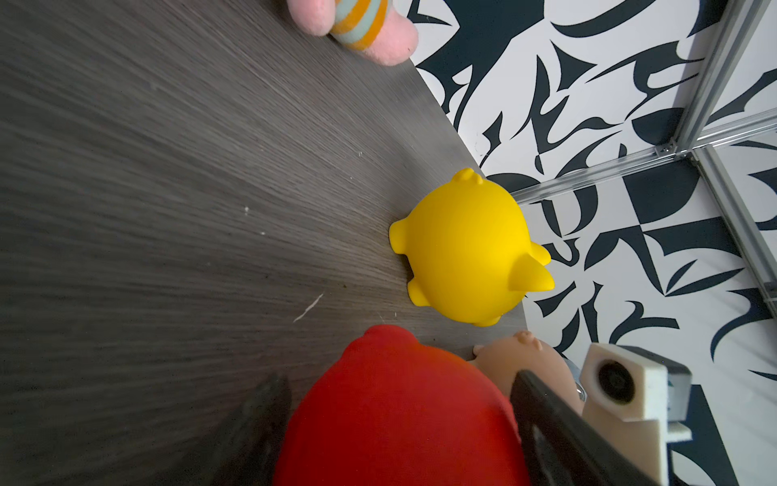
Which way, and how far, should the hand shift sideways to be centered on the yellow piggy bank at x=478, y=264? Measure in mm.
right 59 mm
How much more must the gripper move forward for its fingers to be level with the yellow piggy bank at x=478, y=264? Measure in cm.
10.0 cm
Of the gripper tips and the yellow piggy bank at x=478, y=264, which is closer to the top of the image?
the yellow piggy bank at x=478, y=264
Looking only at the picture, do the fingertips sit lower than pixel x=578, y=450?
no
